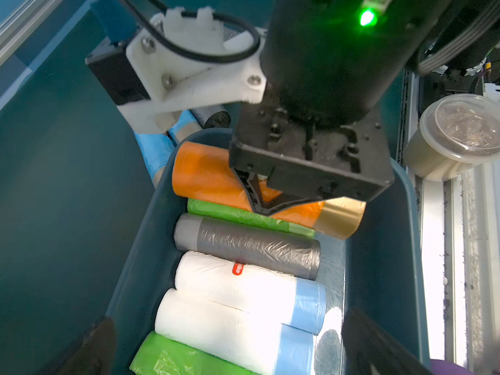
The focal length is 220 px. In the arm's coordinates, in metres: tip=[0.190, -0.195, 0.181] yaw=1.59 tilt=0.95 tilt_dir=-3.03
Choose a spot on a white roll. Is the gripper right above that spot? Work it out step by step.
White roll: at (252, 289)
Spot straight below the gripper: (244, 313)
Offset right in the image ≈ 0.009 m
Offset up in the image ≈ 0.019 m
Image right, in the arm's axes = (cos(yaw), sin(yaw)) = (cos(1.59), sin(1.59)) = (-0.019, 1.000)
Image up, in the arm's axes = (-sin(yaw), cos(yaw)) = (-1.000, -0.019)
Move = offset right × image right + offset up × image up = 0.009 × (-0.019, 1.000) + 0.019 × (-1.000, -0.019) = (-0.019, 0.009) m
Goal = tip + move = (0.190, -0.195) + (-0.019, 0.009) = (0.171, -0.186) m
Length of the move = √((-0.019)² + 0.009²) = 0.021 m
Lined up (within 0.02 m)? 0.021 ≥ 0.02, so no
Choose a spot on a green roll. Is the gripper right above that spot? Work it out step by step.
Green roll: at (199, 208)
Spot straight below the gripper: (244, 313)
Offset right in the image ≈ -0.048 m
Offset up in the image ≈ 0.102 m
Image right, in the arm's axes = (cos(yaw), sin(yaw)) = (cos(1.59), sin(1.59)) = (-0.019, 1.000)
Image up, in the arm's axes = (-sin(yaw), cos(yaw)) = (-1.000, -0.019)
Move = offset right × image right + offset up × image up = -0.048 × (-0.019, 1.000) + 0.102 × (-1.000, -0.019) = (-0.101, -0.050) m
Goal = tip + move = (0.190, -0.195) + (-0.101, -0.050) = (0.089, -0.245) m
Length of the move = √((-0.101)² + (-0.050)²) = 0.113 m
Lined up (within 0.02 m)? 0.113 ≥ 0.02, so no
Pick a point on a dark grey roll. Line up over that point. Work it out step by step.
Dark grey roll: at (279, 251)
Spot straight below the gripper: (244, 313)
Offset right in the image ≈ 0.038 m
Offset up in the image ≈ 0.051 m
Image right, in the arm's axes = (cos(yaw), sin(yaw)) = (cos(1.59), sin(1.59)) = (-0.019, 1.000)
Image up, in the arm's axes = (-sin(yaw), cos(yaw)) = (-1.000, -0.019)
Move = offset right × image right + offset up × image up = 0.038 × (-0.019, 1.000) + 0.051 × (-1.000, -0.019) = (-0.052, 0.037) m
Goal = tip + move = (0.190, -0.195) + (-0.052, 0.037) = (0.138, -0.158) m
Length of the move = √((-0.052)² + 0.037²) = 0.064 m
Lined up to begin with (within 0.02 m)? 0.064 ≥ 0.02, so no
